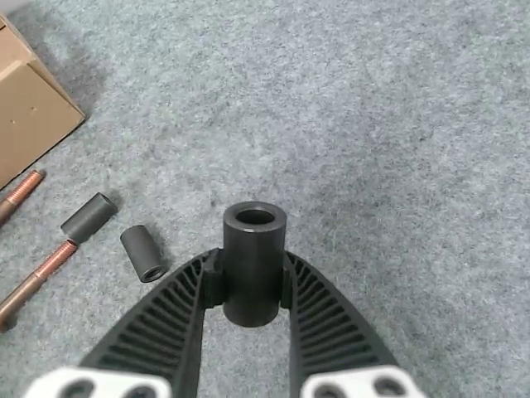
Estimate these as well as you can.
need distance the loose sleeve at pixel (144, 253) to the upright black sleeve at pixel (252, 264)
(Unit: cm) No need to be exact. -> 14 cm
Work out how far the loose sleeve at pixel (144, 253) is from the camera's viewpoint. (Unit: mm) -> 235 mm
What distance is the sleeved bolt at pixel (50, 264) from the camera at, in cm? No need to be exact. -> 25 cm
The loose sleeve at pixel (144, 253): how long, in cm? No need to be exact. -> 4 cm
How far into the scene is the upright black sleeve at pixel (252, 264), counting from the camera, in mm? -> 115 mm
